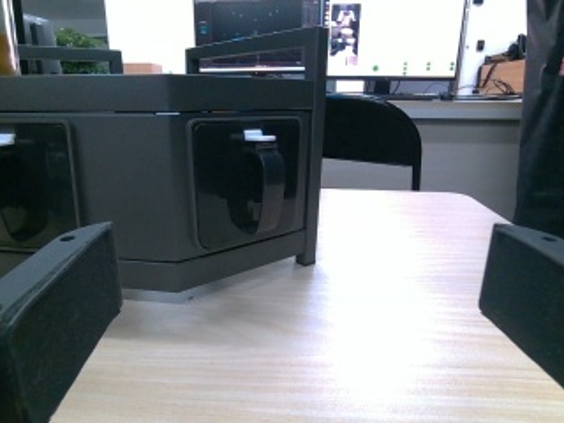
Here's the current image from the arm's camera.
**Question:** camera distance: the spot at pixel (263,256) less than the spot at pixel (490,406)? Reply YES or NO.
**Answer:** NO

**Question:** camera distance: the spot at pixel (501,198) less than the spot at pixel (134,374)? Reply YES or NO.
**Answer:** NO

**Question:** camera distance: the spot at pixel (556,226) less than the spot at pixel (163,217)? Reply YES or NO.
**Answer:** NO

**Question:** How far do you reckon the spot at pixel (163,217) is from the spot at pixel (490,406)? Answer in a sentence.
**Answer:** The distance separating the spot at pixel (163,217) and the spot at pixel (490,406) is roughly 18.2 centimeters.

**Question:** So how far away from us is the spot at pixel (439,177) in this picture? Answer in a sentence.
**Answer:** The range from the camera to the spot at pixel (439,177) is 162.2 centimeters.

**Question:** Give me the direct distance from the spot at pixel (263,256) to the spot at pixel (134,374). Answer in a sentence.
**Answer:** The spot at pixel (263,256) and the spot at pixel (134,374) are 12.0 centimeters apart.

